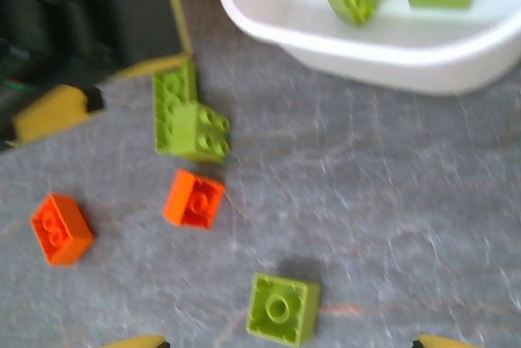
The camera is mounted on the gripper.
Prompt: Which way should the camera pan to push the orange lego at (64, 235) further from the centre of the view, left or right?
Response: right

Prompt: If the image were mistakenly rotated 180 degrees, which side of centre would the orange lego at (64, 235) land on, right or left?
Response: right

